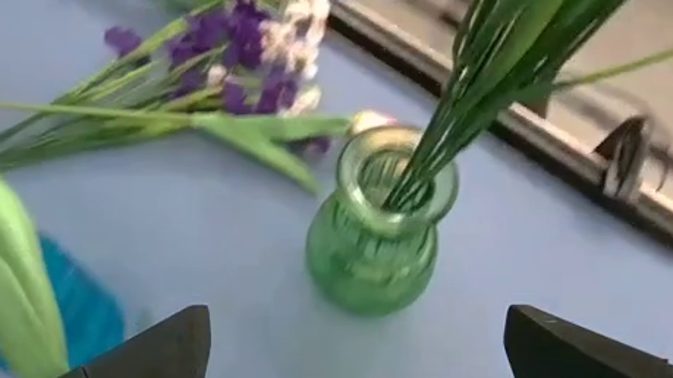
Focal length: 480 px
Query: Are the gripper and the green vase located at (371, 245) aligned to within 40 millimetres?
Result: Yes
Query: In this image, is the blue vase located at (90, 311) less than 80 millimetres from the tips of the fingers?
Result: No
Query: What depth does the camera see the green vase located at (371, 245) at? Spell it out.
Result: Two hundred twenty-three millimetres
